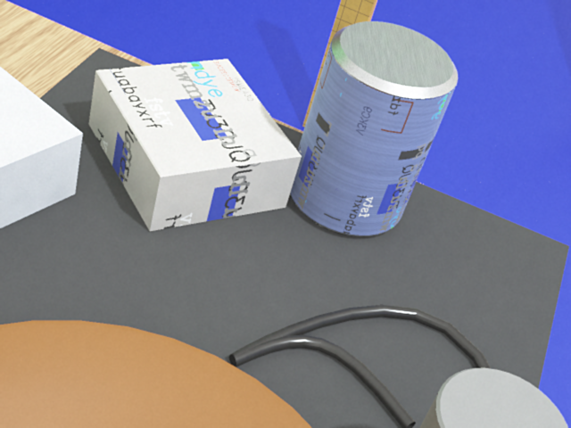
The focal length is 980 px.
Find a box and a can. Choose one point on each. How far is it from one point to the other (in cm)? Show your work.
Box: pixel (191, 143), depth ~ 55.4 cm
Can: pixel (371, 127), depth ~ 53.5 cm
Difference in the image plane ~ 10.1 cm
Depth difference = 55.4 - 53.5 = 1.9 cm
Distance = sqrt(difference in the image plane**2 + depth difference**2) = sqrt(10.1**2 + 1.9**2) = 10.3 cm
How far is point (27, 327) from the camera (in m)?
0.455
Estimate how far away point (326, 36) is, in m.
2.332
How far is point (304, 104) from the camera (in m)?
2.088
